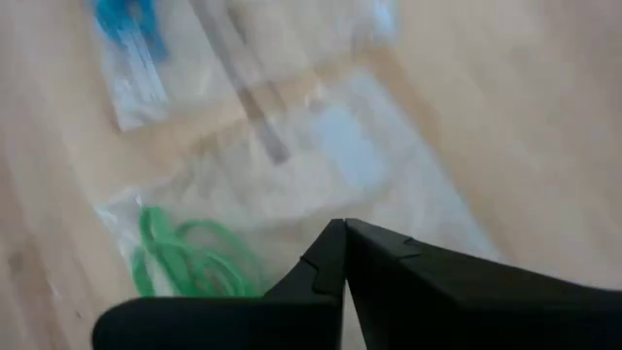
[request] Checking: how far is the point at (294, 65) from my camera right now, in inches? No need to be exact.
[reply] Maybe 7 inches.
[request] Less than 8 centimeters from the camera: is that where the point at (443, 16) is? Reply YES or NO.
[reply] NO
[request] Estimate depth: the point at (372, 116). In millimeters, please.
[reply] Depth: 166 millimeters.
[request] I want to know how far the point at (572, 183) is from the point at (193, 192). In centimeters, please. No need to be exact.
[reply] Estimated: 19 centimeters.
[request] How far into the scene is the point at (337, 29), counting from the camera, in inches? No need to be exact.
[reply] Approximately 7 inches.
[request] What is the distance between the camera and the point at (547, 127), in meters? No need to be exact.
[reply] Close to 0.17 meters.
